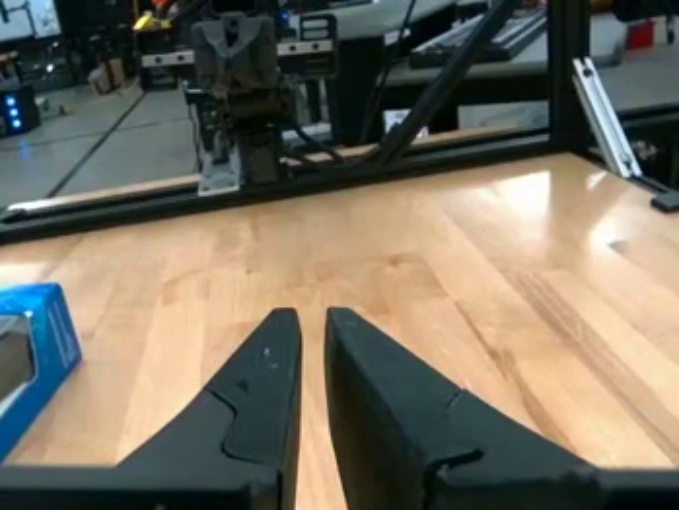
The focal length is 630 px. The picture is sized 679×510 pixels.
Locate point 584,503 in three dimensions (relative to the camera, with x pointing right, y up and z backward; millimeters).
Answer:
(13, -14, -37)

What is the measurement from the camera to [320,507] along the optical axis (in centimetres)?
31.3

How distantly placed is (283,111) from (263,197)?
10.5 centimetres

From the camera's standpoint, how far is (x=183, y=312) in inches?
20.40

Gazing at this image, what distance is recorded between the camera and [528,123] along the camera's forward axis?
0.854m

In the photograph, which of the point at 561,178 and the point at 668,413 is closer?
the point at 668,413

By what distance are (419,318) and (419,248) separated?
0.123 meters

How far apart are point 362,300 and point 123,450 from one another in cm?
21.6

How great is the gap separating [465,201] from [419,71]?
0.439 meters

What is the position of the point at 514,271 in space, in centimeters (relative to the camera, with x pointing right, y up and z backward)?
(13.5, -1.2, -51.9)

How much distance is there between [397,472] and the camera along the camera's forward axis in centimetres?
6.8

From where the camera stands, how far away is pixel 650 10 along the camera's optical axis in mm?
947

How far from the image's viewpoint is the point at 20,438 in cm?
38.1

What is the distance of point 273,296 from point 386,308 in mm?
98

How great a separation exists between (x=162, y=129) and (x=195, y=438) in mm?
5764

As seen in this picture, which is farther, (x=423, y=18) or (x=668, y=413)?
(x=423, y=18)

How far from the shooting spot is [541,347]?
16.49 inches

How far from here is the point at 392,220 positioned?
2.120 feet

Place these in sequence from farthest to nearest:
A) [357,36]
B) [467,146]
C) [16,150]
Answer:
1. [16,150]
2. [357,36]
3. [467,146]

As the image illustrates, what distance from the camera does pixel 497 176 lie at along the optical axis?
2.397 ft

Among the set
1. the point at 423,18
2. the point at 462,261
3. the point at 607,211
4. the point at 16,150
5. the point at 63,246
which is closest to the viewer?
the point at 462,261

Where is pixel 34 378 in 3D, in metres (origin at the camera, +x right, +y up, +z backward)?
(-0.205, -0.084, -0.402)

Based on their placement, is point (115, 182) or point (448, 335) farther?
point (115, 182)
